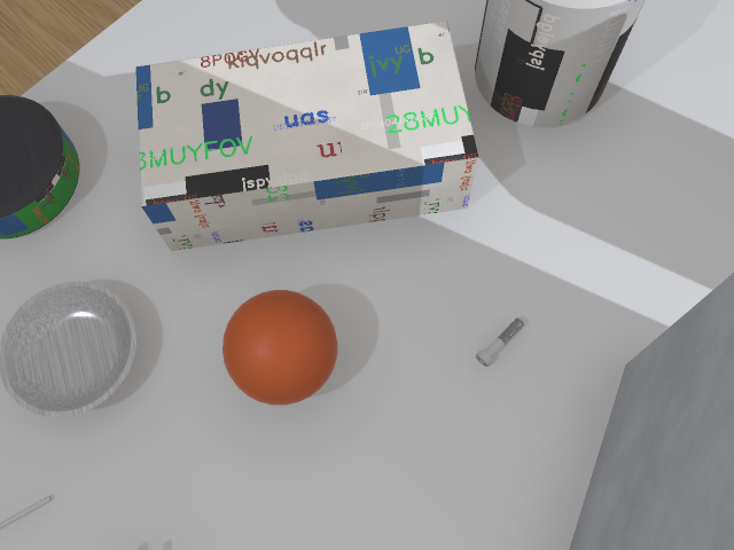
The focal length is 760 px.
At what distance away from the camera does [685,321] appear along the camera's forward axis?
332mm

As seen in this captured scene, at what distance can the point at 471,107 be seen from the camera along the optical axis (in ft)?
1.574

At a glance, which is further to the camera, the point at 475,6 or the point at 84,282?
the point at 475,6

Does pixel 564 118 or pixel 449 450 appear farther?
pixel 564 118

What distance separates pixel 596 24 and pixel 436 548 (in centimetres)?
27.4

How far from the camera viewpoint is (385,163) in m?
0.397

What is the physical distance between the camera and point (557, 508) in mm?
391

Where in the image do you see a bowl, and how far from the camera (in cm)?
(67, 348), 42.3 cm

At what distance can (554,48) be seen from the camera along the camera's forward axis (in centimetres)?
39.9

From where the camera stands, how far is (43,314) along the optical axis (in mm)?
425

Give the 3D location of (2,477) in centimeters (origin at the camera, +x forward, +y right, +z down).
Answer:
(40.1, -19.8, 11.0)

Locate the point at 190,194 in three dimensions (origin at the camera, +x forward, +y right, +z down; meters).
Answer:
(0.393, -0.092, -0.042)

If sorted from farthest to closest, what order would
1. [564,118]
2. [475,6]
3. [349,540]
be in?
[475,6] > [564,118] > [349,540]

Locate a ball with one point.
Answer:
(280,347)

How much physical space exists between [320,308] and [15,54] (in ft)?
3.846

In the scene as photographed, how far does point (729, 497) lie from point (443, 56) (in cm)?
28.0

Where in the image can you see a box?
(304, 136)

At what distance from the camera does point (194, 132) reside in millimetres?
406

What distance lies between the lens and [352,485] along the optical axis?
0.397 meters

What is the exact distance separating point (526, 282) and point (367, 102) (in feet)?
0.446

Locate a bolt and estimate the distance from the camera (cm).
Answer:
(499, 343), 41.6 cm
